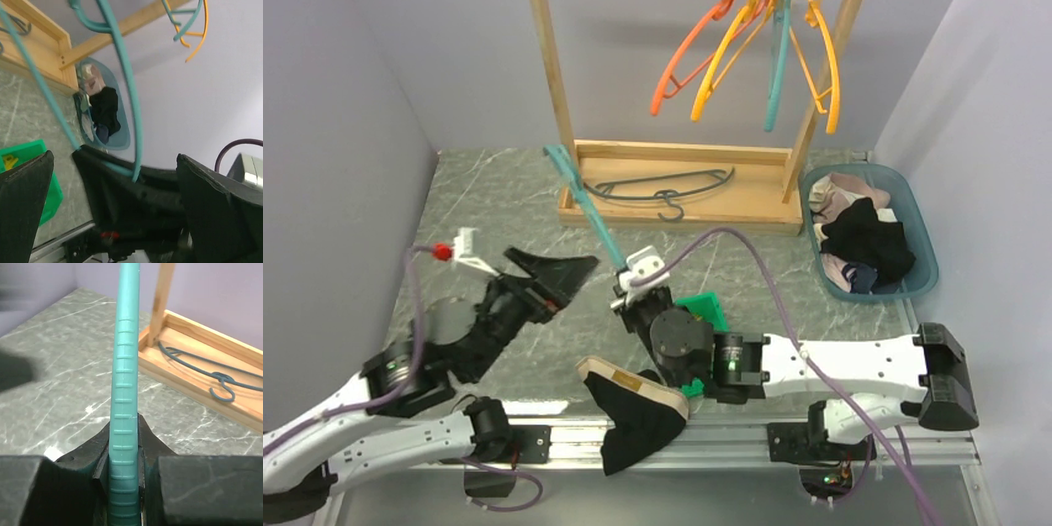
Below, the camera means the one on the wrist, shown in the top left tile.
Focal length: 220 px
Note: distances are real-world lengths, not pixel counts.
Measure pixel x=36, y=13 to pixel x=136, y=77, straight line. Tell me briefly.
Somewhere around 44.0 cm.

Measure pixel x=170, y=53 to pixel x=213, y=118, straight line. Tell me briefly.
Somewhere around 31.3 cm.

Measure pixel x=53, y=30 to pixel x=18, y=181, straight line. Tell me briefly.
Somewhere around 76.0 cm.

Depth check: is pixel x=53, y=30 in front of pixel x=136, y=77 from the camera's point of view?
yes

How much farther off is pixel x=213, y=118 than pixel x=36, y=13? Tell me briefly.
14.9 cm more distance.

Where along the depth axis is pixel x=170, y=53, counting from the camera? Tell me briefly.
Roughly 87.3 cm.

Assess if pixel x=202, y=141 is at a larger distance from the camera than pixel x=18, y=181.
yes

